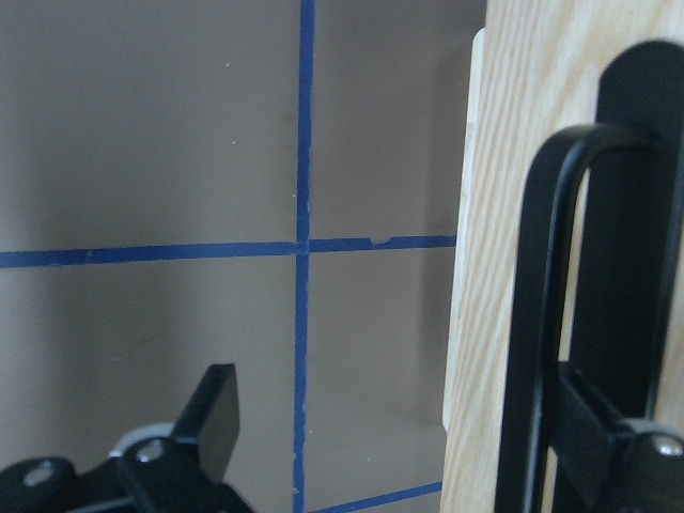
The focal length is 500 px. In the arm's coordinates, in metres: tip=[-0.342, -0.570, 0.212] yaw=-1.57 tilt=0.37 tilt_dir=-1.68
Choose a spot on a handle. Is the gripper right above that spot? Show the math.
Handle: at (533, 321)
Going straight down, the gripper lands at: (264, 241)
Gap right in the picture ≈ 0.026 m
Gap up in the picture ≈ 0.027 m, after correcting for the viewing angle (in raw pixels, the point is below the landing spot)
Picture right, in the arm's axes = (cos(yaw), sin(yaw)) = (cos(-1.57), sin(-1.57)) = (0.001, -1.000)
Picture up, in the arm's axes = (-sin(yaw), cos(yaw)) = (1.000, 0.001)
Move = gap right × picture right + gap up × picture up = 0.026 × (0.001, -1.000) + 0.027 × (1.000, 0.001) = (0.027, -0.026) m
Target = tip + move = (-0.342, -0.570) + (0.027, -0.026) = (-0.315, -0.596) m
Distance to move = √(0.027² + (-0.026)²) = 0.037 m
Lined up (within 0.02 m)? 0.037 ≥ 0.02, so no
